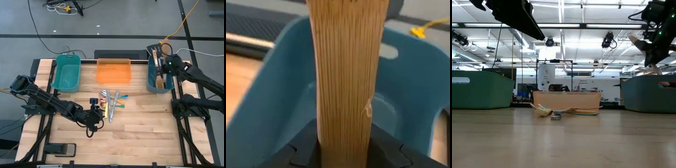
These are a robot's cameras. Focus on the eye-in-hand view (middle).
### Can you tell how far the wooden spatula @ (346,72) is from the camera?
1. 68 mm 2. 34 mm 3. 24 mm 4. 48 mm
1

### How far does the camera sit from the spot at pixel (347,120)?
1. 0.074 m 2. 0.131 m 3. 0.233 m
1

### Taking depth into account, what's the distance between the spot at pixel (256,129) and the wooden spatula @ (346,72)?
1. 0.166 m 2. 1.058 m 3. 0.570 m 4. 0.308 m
1

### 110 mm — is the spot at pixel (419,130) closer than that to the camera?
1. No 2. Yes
1

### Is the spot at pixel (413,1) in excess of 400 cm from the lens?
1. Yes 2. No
2

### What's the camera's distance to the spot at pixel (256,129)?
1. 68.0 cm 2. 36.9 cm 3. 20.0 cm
3

